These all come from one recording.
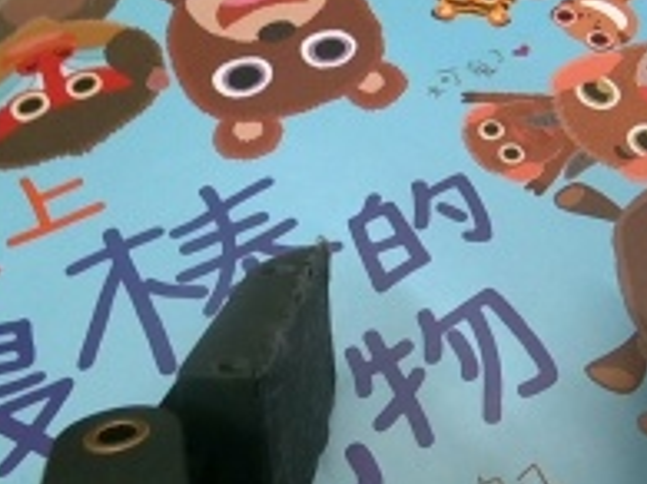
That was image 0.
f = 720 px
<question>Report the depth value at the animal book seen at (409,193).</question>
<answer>about 128 millimeters</answer>
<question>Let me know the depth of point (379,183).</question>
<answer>about 130 millimeters</answer>
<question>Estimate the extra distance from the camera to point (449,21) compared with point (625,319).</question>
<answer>about 44 millimeters</answer>
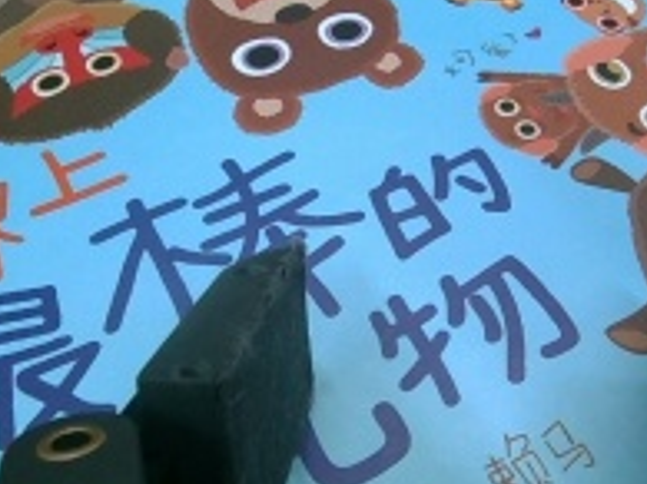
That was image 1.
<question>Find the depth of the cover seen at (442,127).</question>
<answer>about 135 millimeters</answer>
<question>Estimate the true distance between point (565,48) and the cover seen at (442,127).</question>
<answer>about 34 millimeters</answer>
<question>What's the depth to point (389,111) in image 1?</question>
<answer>about 139 millimeters</answer>
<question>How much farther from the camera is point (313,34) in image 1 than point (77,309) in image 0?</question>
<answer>29 millimeters</answer>
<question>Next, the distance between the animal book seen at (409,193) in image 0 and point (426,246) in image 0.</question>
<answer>about 12 millimeters</answer>
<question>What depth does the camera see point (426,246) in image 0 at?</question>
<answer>about 121 millimeters</answer>
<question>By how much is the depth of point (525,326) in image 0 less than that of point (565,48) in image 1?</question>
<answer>33 millimeters</answer>
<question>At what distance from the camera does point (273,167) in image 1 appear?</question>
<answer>about 135 millimeters</answer>
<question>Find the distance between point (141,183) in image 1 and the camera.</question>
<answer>about 137 millimeters</answer>
